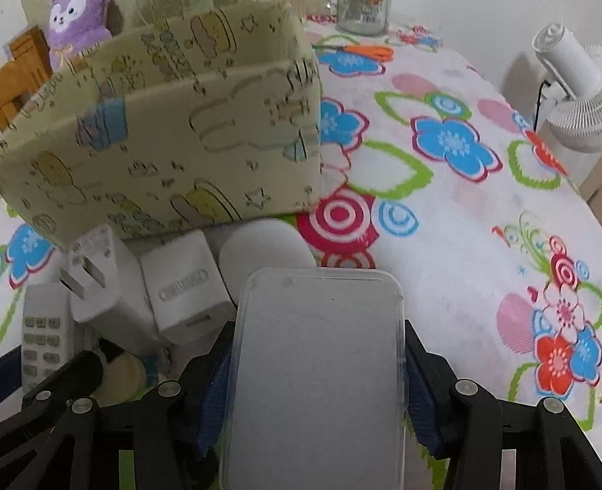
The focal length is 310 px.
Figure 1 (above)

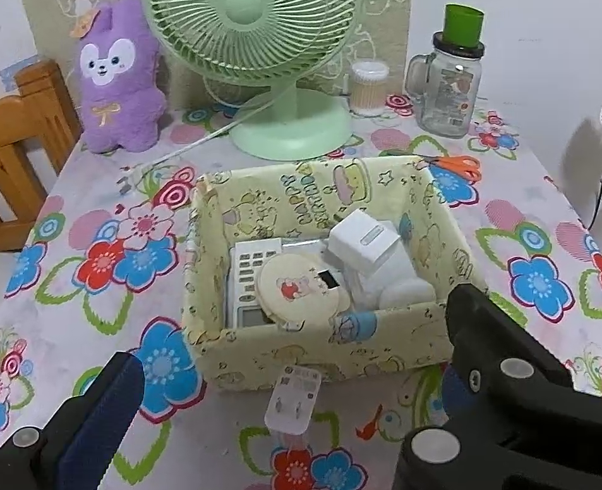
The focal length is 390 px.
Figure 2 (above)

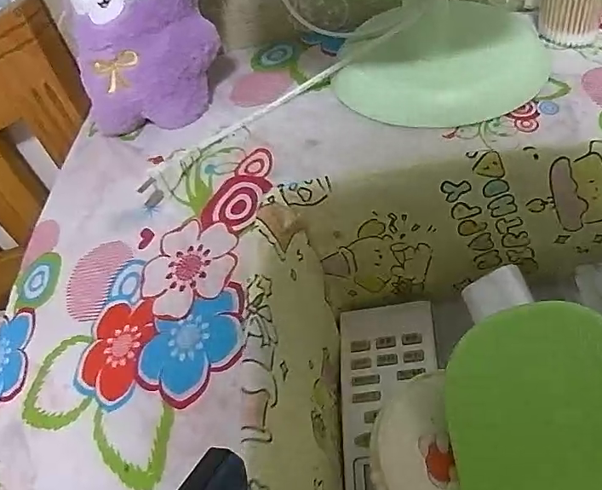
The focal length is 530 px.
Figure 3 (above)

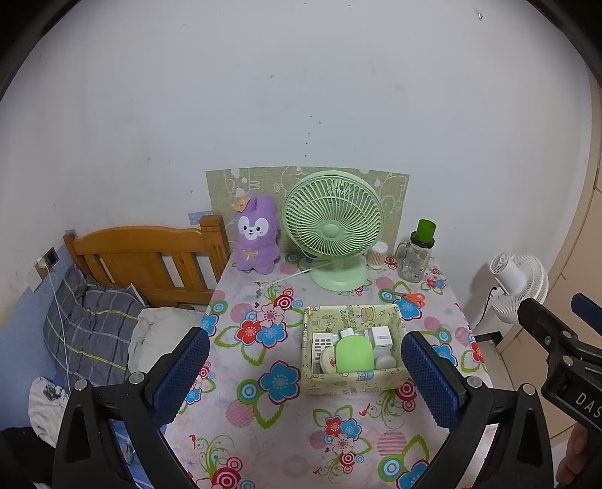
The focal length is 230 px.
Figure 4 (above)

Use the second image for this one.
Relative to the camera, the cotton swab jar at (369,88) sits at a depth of 52.1 centimetres.
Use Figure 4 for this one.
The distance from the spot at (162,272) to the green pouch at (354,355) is 79.7 centimetres.
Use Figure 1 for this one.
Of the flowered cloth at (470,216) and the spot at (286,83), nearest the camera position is the spot at (286,83).
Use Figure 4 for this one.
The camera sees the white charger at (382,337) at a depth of 43.0 centimetres.
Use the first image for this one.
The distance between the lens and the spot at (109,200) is 14.6 centimetres.
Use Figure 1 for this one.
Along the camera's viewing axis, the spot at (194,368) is 8.4 centimetres out.
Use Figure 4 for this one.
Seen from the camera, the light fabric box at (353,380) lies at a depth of 33.6 centimetres.
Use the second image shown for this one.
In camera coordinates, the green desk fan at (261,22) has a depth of 31.3 centimetres.
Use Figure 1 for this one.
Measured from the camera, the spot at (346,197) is 19.7 centimetres away.
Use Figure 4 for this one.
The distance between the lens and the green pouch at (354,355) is 40.6 centimetres.
